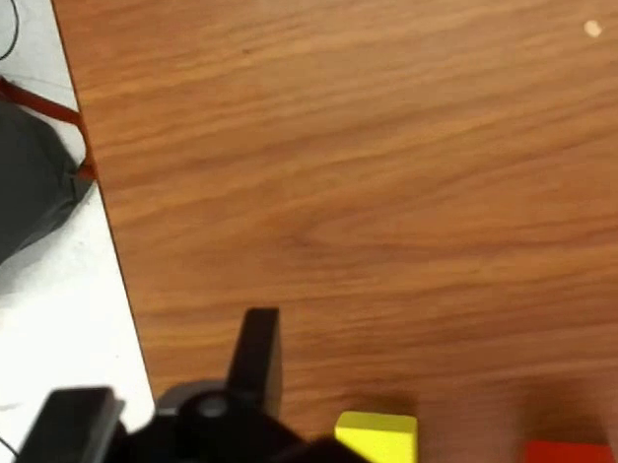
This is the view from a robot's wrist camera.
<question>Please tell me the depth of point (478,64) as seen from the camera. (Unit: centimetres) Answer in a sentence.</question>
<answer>The distance from the camera to point (478,64) is 24.0 centimetres.</answer>
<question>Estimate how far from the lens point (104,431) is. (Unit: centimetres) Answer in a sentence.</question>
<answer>Point (104,431) lies at roughly 10.8 centimetres from the camera.</answer>
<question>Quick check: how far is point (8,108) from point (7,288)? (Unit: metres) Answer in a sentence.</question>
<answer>Point (7,288) lies at a distance from point (8,108) of about 0.310 metres.</answer>
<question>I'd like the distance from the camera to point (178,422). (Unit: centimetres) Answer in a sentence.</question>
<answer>Measured from the camera, point (178,422) is 11.2 centimetres away.</answer>
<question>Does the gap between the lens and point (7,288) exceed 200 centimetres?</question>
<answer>No</answer>
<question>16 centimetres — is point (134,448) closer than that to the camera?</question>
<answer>Yes</answer>
